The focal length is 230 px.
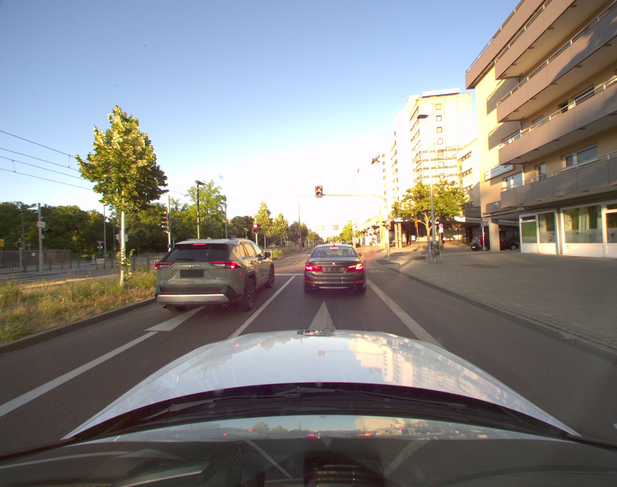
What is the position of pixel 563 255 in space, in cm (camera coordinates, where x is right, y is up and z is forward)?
(1328, -73, 1222)

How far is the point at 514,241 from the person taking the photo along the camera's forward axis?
21.5 meters

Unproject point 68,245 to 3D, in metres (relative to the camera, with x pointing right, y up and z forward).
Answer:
(-38.18, -0.47, 36.06)

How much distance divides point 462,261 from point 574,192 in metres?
5.52

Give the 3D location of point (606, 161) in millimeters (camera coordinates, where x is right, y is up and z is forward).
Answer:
(11596, 3154, 9128)

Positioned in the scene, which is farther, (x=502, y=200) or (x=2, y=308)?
(x=502, y=200)

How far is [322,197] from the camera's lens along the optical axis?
18.2 m

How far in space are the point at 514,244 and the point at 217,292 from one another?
2689cm

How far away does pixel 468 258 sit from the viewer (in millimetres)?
14481

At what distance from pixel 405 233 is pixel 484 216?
3322 centimetres

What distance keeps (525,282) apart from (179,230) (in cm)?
3296

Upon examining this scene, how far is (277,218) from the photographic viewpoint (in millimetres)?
36622

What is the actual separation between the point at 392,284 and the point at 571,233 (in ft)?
39.9

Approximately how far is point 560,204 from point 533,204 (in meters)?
1.29

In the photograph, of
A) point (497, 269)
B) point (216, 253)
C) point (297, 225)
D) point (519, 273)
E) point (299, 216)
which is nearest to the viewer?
point (216, 253)

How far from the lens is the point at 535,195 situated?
1240 centimetres

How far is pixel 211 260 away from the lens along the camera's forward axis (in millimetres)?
4461

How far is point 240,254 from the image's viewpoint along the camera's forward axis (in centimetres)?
529

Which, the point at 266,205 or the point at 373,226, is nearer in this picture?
the point at 266,205

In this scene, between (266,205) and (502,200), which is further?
(266,205)

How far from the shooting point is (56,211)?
165ft

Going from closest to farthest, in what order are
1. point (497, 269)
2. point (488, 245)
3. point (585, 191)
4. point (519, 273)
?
point (519, 273)
point (497, 269)
point (585, 191)
point (488, 245)

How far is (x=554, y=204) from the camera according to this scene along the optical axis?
13.1 m
